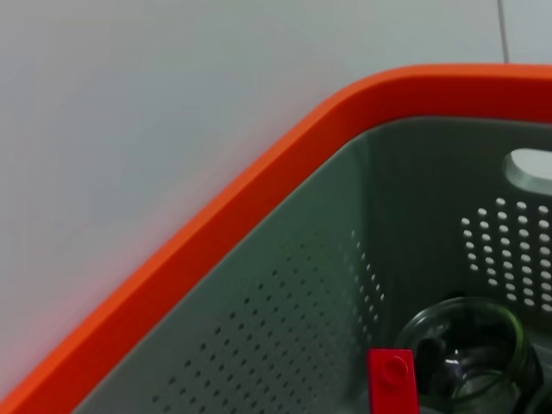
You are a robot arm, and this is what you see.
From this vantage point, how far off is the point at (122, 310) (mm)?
209
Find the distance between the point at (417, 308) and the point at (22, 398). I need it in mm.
239
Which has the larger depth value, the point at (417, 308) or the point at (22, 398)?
point at (417, 308)
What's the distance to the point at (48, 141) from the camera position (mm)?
175
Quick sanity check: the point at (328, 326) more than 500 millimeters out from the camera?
no
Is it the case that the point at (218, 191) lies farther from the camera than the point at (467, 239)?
no
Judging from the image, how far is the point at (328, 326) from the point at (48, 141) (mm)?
191
